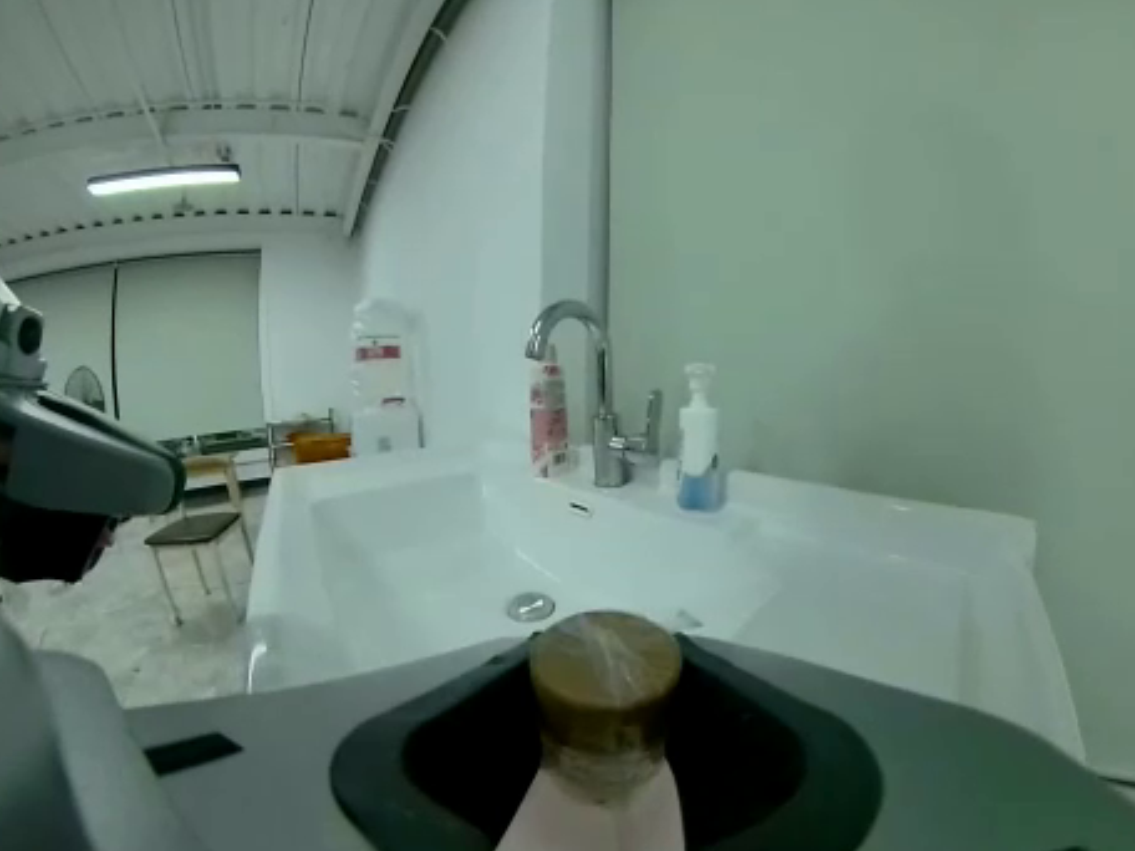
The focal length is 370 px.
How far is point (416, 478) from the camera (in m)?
0.646
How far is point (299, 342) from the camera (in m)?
3.330
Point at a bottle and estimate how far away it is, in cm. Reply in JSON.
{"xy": [703, 488], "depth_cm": 40.6}
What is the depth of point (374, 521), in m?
0.577
